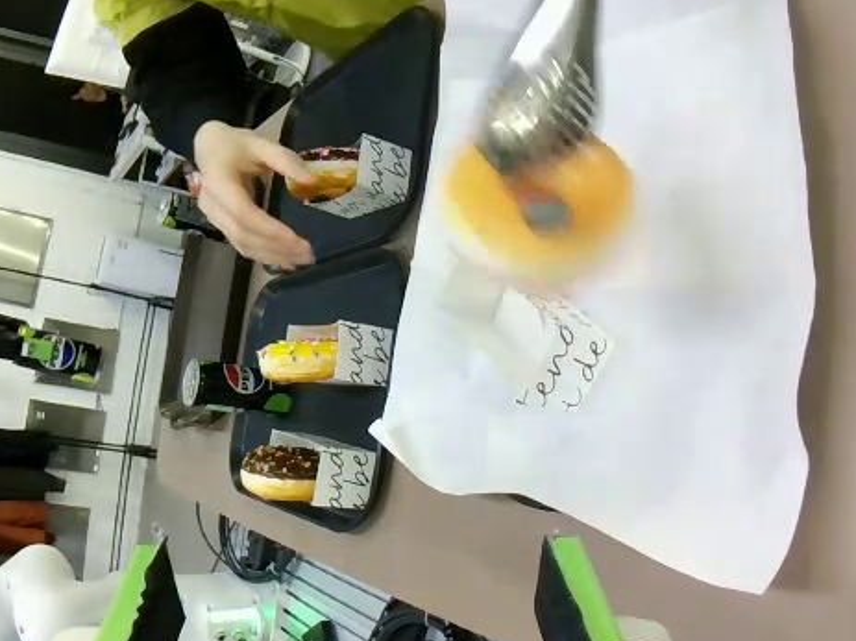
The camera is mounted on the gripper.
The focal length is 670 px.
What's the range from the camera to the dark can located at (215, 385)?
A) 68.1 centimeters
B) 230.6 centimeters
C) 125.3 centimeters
A
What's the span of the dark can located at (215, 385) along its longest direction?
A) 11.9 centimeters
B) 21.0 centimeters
A
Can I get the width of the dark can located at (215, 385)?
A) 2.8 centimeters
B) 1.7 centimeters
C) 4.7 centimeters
C
